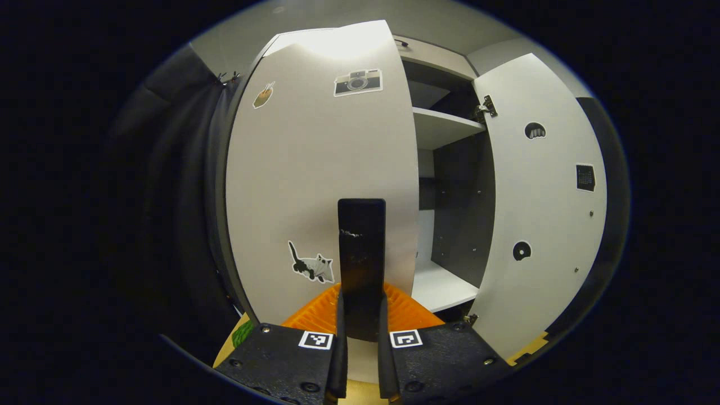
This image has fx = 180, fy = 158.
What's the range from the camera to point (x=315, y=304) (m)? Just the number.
0.100

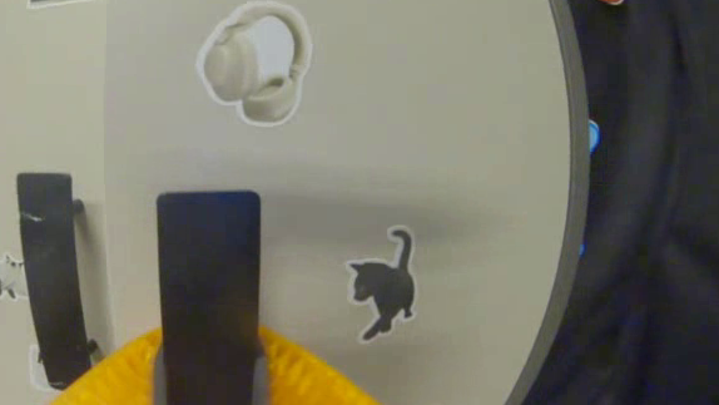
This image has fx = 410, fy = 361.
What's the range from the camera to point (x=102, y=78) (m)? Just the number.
0.135

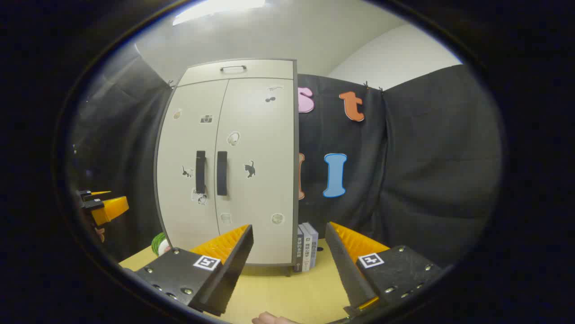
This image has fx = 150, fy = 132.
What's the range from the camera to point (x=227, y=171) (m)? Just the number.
0.429

